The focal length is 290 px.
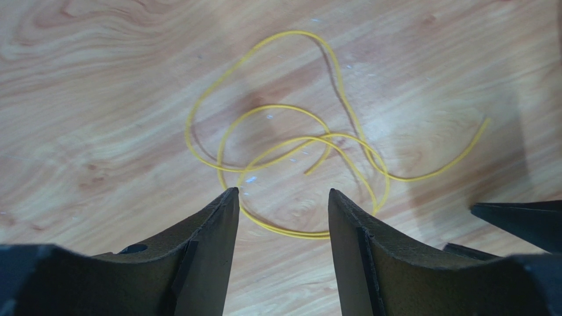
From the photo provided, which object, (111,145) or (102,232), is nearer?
(111,145)

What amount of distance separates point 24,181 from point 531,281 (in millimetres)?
303

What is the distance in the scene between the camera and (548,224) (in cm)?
20.9

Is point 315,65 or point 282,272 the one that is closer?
point 315,65

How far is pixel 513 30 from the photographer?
0.206 metres

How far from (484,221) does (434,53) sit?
0.539 ft

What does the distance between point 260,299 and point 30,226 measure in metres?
0.210

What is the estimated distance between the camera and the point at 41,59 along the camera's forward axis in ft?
0.639

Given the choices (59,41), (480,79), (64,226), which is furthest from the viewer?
(64,226)

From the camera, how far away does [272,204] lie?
0.799 ft

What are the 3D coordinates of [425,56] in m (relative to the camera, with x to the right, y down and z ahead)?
(0.104, -0.077, 0.209)

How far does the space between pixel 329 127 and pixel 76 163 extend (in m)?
0.200

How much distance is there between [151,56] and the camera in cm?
19.9

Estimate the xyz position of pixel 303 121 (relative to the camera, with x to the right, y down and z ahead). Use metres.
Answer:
(0.014, -0.030, 0.221)

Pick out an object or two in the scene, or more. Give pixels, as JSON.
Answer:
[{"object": "yellow cable", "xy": [316, 137]}]

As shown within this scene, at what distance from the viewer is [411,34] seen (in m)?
0.203

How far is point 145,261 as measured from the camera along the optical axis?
52mm

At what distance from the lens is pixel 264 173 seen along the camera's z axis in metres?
0.234
